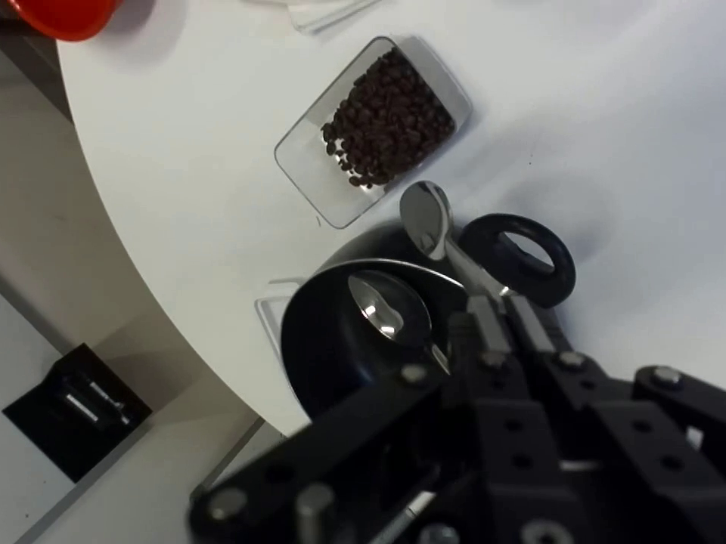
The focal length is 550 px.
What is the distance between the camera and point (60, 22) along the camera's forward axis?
538mm

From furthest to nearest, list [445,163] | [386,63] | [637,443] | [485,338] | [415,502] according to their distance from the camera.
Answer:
[445,163] > [386,63] > [485,338] > [415,502] > [637,443]

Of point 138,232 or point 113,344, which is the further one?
point 113,344

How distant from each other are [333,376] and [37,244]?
119.0 cm

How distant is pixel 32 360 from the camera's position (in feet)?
4.221

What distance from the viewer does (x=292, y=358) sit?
0.529m

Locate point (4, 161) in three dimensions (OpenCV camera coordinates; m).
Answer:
(-0.944, -0.293, 1.525)

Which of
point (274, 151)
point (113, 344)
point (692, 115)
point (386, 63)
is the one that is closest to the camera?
point (692, 115)

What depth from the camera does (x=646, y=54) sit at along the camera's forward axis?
368mm

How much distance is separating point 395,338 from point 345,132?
0.213 m

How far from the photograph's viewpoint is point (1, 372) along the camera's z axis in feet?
4.072

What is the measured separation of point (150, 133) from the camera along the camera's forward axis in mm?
615

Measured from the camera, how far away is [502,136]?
17.30 inches

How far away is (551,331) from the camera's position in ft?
0.476

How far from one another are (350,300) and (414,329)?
7.6 centimetres

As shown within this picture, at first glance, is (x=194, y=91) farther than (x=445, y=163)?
Yes

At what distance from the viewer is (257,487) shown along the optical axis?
0.089m

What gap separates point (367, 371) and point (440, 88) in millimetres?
308

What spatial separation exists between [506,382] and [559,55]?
0.347m

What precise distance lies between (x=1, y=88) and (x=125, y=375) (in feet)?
3.067

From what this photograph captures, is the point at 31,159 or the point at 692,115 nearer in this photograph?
the point at 692,115

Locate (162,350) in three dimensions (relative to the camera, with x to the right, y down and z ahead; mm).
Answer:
(-521, 204, 1478)

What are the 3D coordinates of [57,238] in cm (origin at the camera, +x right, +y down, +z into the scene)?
(-79.1, -8.7, 148.7)
